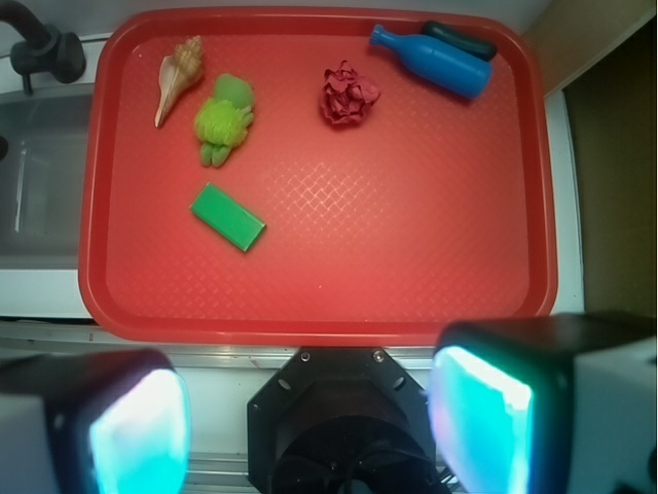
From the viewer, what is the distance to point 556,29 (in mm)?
270

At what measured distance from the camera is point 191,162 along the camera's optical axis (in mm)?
305

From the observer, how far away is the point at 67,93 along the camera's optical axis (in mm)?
318

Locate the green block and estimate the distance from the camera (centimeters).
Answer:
[227, 217], 29.2 centimeters

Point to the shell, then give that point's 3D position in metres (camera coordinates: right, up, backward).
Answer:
[179, 75], at (-0.118, 0.156, -0.292)

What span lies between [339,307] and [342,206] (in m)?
0.089

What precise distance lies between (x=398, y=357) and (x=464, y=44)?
0.286 m

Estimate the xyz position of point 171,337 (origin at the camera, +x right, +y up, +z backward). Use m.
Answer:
(-0.118, -0.071, -0.279)

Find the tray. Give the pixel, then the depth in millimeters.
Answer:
(412,256), 298 millimeters

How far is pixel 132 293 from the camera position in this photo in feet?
0.967

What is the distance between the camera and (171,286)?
0.295 m

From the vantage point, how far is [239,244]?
0.290 metres

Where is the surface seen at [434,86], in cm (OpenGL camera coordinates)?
(11.5, 15.6, -31.3)

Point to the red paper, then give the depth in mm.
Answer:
[349, 94], 290 mm

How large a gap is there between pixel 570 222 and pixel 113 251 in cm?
42.5

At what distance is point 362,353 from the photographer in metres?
0.273

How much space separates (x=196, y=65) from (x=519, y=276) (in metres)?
0.346

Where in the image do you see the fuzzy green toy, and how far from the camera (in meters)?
(225, 121), 0.283 meters

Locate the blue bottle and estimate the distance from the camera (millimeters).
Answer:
[432, 60], 291 millimeters

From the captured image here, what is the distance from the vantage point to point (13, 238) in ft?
1.010
